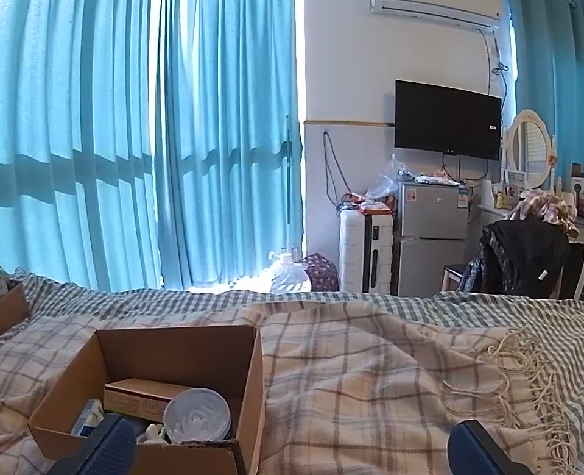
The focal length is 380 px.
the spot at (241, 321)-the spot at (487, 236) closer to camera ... The spot at (241, 321).
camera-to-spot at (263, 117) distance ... 2.42m.
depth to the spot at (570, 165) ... 2.16m.
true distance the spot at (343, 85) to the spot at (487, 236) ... 1.37m.
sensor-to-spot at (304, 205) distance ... 2.45m.
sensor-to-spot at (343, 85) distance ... 2.23m.
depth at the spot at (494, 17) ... 1.96m.
